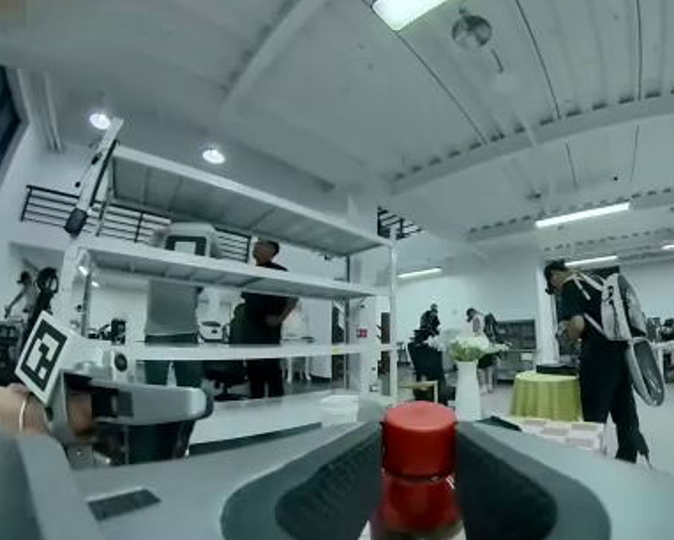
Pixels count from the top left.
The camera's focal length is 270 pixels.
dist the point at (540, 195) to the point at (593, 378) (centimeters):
277.4
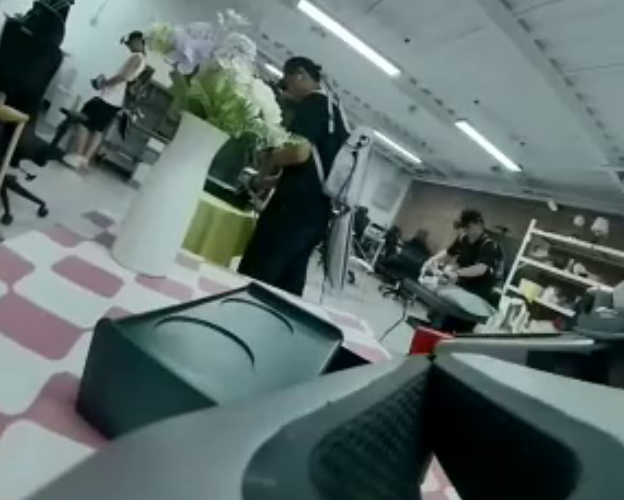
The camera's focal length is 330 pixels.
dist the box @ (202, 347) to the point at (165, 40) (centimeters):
38.3
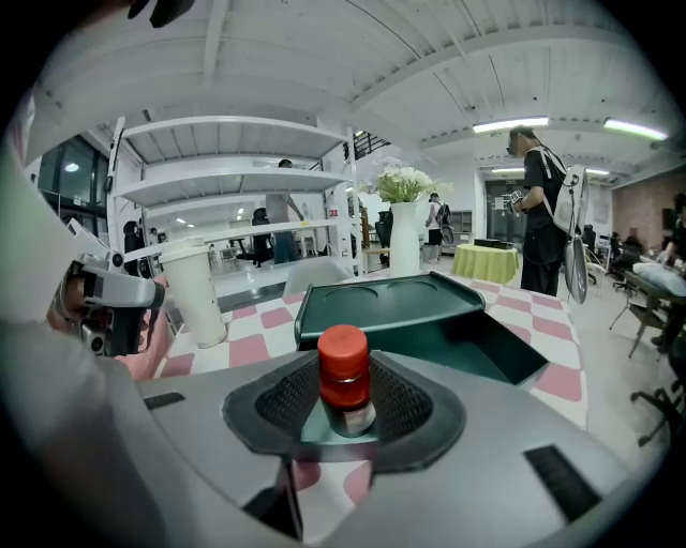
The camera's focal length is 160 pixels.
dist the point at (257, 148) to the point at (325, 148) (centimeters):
71.9
